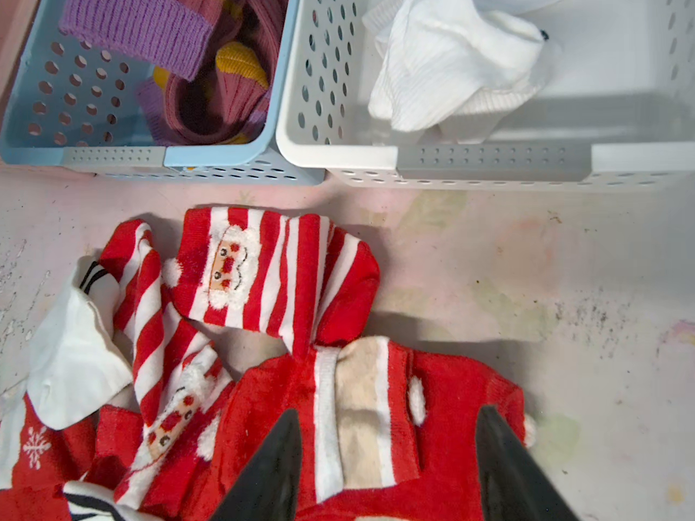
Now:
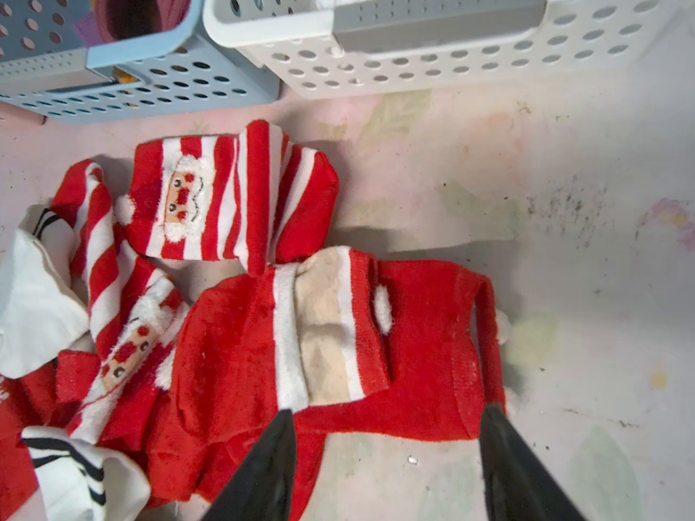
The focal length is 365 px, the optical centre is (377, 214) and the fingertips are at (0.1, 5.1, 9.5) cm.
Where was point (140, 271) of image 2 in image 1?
[182, 333]
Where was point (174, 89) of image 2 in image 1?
[229, 171]
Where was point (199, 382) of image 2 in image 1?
[241, 459]
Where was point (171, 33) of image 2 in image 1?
[246, 147]
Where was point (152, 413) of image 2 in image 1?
[191, 481]
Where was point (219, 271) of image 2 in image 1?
[258, 340]
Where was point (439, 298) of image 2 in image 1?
[470, 395]
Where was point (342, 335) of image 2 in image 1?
[377, 423]
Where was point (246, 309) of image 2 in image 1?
[286, 386]
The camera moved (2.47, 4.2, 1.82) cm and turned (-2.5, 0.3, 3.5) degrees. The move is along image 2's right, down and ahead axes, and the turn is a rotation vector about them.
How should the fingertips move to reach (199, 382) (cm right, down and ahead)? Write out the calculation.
Same point in image 1: (241, 459)
Lens distortion: small, but non-square pixels can throw off triangulation
Estimated depth ≈ 19.8 cm
Right of the camera ≈ -9.7 cm
Down from the camera ≈ 8.5 cm
Offset = (right, down, depth) - fingertips = (-9.7, 8.5, 19.8) - (0.1, 5.1, 9.5) = (-9.8, 3.4, 10.3) cm
Is that point where the fingertips would close? no
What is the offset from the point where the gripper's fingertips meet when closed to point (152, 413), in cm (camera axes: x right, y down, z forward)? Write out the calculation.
Same point in image 1: (191, 481)
Lens distortion: small
With the camera's turn undone = (191, 481) rotated by (2.5, -0.3, -3.5) degrees = (210, 468)
Disparity in x = 210 - 152 = 58 px
Pixels from centre = 210 - 377 = -167 px
Depth = (focal length * move right - pixels from centre * move ahead) / disparity = (365 * 2.47 - (-167) * 1.82) / 58 = (901.55 - (-303.94)) / 58 = 1205.49 / 58 = 20.8 cm
Right of the camera ≈ -12.9 cm
Down from the camera ≈ 10.5 cm
Offset = (right, down, depth) - fingertips = (-12.9, 10.5, 20.8) - (0.1, 5.1, 9.5) = (-13.0, 5.4, 11.3) cm
Is that point where the fingertips would close? no
